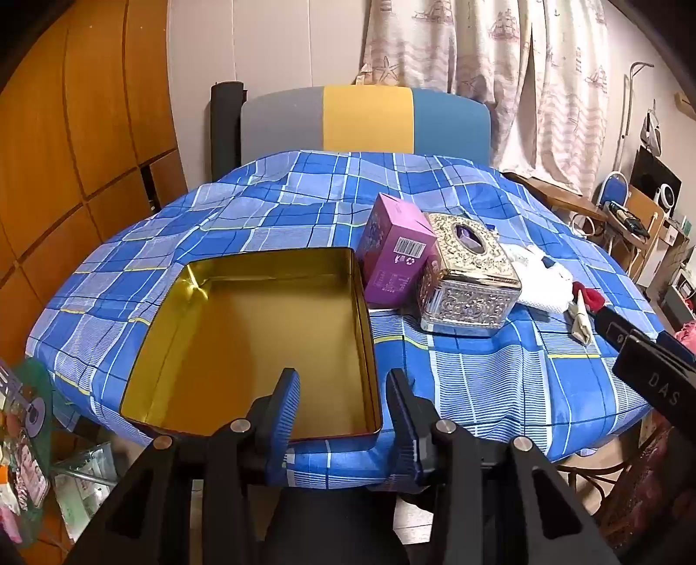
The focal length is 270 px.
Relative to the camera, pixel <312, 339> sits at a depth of 0.336 meters.
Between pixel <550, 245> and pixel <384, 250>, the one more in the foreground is pixel <384, 250>.
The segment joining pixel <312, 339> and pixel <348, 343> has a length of 0.046 meters.
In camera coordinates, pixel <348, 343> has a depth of 0.330 meters.
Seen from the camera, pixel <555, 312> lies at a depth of 0.327 meters.
